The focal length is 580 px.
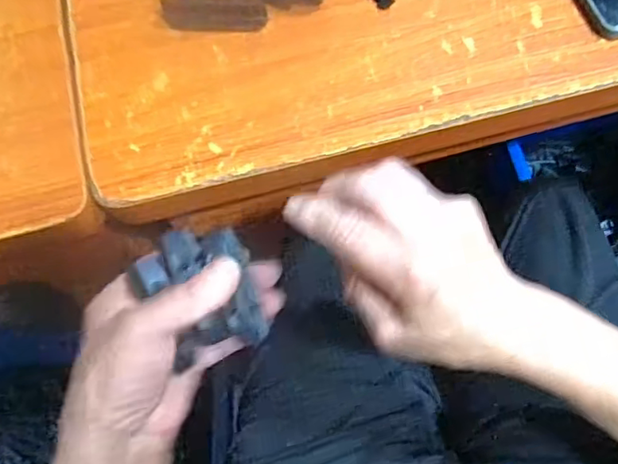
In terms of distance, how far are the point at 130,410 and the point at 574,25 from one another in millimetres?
393

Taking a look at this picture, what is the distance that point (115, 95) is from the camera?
0.445 meters

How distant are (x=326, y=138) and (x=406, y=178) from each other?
4.14 inches

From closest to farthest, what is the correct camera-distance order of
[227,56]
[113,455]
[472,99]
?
1. [113,455]
2. [472,99]
3. [227,56]

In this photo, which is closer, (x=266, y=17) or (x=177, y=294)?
(x=177, y=294)

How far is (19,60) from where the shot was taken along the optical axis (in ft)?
1.554

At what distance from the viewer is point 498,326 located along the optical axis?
30.9 cm

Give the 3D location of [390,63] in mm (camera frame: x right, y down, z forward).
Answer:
(62, -122, 425)

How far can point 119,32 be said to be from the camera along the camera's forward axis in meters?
0.467

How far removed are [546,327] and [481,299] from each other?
4.1 cm

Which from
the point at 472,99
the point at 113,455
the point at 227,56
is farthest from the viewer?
the point at 227,56

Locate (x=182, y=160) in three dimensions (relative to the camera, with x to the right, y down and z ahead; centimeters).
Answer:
(-7.9, -4.7, 41.4)

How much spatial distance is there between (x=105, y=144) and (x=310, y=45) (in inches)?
6.18

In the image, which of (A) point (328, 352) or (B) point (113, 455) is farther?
(A) point (328, 352)

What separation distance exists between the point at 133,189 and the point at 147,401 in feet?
0.478

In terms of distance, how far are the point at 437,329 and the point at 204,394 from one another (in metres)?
0.207

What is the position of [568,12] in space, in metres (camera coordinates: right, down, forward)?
(0.198, -0.167, 0.419)

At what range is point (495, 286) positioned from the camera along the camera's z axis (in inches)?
12.47

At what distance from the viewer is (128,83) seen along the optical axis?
446 mm

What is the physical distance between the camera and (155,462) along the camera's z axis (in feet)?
1.086

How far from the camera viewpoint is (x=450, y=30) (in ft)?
1.404

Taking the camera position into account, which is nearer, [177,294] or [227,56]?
[177,294]

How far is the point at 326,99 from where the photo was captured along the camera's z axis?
418 millimetres
